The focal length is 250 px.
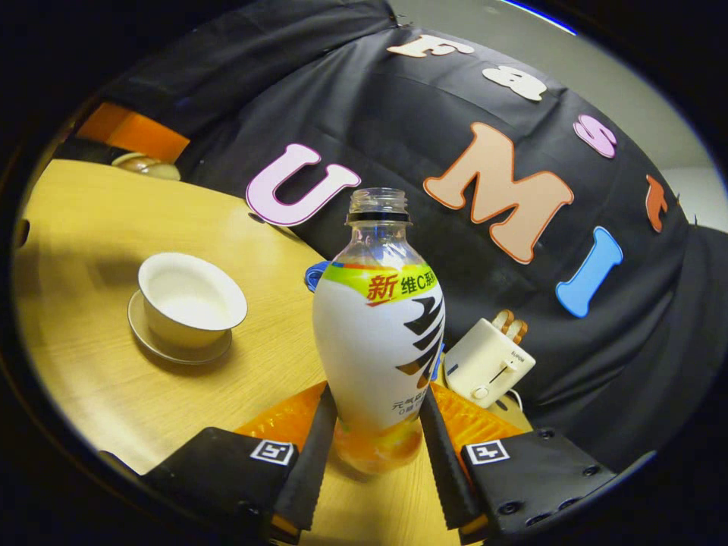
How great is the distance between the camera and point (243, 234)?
1.745 ft

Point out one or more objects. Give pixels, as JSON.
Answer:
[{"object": "teacup", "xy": [188, 299]}, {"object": "tilted water bottle", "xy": [379, 334]}]

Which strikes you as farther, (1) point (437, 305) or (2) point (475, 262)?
(2) point (475, 262)

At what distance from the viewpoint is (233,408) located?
0.138 metres

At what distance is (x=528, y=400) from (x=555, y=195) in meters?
0.744

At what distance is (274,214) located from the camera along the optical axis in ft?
2.267

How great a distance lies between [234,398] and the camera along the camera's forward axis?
148 mm

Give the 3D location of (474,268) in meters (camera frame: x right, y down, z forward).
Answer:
(0.298, -0.017, 0.608)

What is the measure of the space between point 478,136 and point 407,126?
0.712 feet

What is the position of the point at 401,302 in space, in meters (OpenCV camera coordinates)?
(0.013, 0.012, 0.082)

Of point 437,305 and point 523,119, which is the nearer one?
point 437,305

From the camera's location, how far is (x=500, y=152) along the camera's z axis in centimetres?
54.7

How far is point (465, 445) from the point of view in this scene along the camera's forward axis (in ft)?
0.199

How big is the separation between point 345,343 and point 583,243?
78.7 cm

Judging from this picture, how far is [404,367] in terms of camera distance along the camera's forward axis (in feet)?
0.279

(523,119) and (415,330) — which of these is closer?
(415,330)

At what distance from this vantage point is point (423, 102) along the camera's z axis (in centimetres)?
58.1

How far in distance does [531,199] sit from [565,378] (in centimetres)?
65.9
